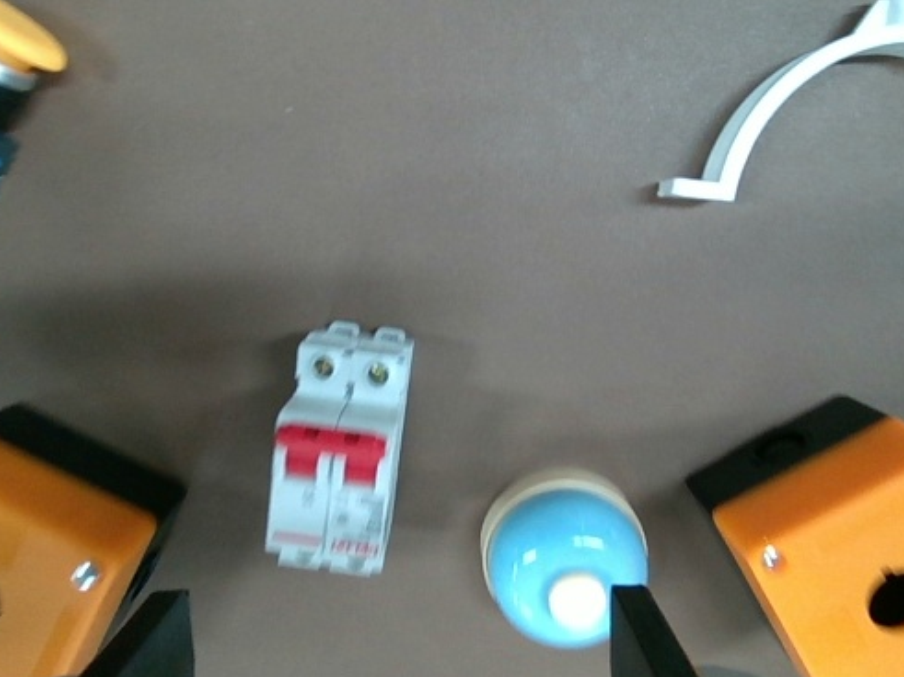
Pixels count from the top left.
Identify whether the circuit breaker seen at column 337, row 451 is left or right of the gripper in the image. Left
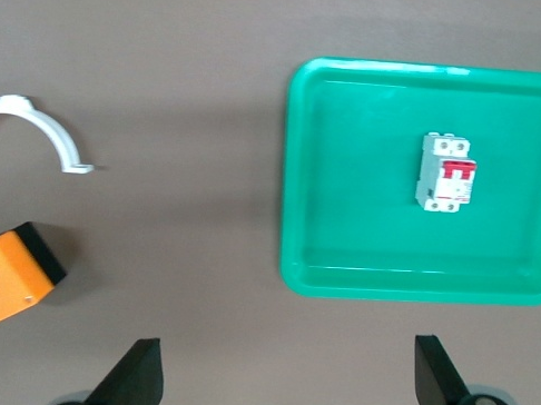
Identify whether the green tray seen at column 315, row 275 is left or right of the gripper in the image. Right
